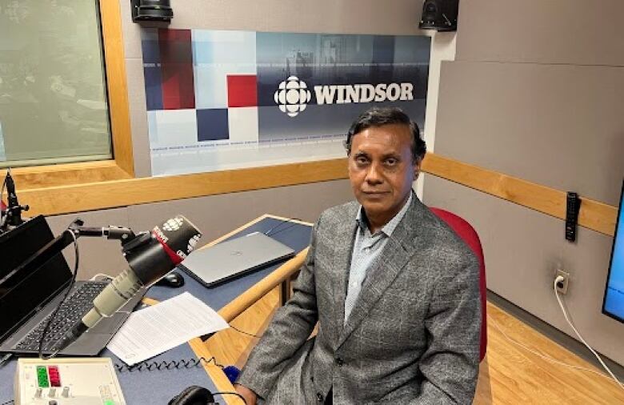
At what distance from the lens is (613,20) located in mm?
2283

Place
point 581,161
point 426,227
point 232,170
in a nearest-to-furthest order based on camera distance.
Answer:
point 426,227 < point 581,161 < point 232,170

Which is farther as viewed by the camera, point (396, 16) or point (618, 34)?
point (396, 16)

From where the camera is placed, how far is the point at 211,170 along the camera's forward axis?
2.95 metres

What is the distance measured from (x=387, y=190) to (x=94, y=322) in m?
0.77

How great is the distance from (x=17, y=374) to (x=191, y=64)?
6.55 feet

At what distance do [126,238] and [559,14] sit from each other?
2419 millimetres

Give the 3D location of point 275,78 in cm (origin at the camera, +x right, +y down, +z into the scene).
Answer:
(-22, -74, 300)

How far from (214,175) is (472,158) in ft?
5.20

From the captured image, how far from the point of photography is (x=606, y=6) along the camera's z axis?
7.57 feet

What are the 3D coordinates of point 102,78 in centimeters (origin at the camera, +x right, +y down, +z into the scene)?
(-109, -64, 260)

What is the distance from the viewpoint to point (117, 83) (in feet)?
8.46

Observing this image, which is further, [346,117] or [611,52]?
[346,117]

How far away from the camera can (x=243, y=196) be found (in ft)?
10.0

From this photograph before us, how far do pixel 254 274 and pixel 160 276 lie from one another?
917 millimetres

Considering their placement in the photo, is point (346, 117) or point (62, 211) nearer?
point (62, 211)

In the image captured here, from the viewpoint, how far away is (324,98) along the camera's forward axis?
10.5 ft

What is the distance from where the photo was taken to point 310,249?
1.52 metres

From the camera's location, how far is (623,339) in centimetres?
238

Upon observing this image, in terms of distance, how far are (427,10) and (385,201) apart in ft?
7.27

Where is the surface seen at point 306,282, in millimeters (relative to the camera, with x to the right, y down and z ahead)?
(-18, 240, 1517)

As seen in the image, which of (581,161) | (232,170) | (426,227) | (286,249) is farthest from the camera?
(232,170)

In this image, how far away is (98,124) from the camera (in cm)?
266
